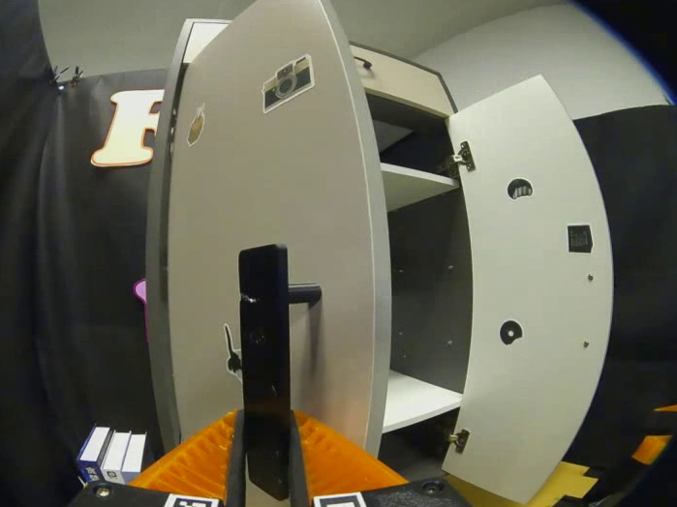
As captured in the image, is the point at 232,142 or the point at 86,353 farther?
the point at 86,353

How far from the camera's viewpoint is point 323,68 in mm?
161

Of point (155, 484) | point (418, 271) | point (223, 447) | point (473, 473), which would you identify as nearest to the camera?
point (155, 484)

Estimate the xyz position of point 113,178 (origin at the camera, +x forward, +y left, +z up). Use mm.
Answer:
(560, 502, 215)

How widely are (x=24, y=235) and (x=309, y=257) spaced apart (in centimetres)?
72.7

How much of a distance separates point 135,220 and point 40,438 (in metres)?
0.666

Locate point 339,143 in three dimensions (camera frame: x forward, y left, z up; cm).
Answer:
(15.3, -0.3, 6.5)

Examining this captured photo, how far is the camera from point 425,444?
21.04 inches

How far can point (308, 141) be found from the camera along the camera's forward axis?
0.168 metres

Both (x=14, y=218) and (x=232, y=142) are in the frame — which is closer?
(x=232, y=142)

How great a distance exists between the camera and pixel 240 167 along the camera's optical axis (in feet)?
0.683

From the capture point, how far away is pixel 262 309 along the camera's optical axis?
0.124 m

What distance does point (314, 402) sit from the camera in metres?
0.147

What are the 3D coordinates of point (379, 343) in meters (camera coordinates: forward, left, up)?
(0.136, -0.020, -0.046)

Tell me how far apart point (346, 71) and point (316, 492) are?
22.3cm

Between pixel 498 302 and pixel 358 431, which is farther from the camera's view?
pixel 498 302

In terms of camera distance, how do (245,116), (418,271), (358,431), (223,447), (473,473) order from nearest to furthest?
1. (223,447)
2. (358,431)
3. (245,116)
4. (473,473)
5. (418,271)

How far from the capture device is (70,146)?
1.670ft

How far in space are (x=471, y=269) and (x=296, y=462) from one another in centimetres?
45.8

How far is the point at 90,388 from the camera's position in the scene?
1.531 ft

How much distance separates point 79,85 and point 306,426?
3.408ft

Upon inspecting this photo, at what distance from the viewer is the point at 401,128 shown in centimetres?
56.6

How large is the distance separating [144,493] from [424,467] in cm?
70.7
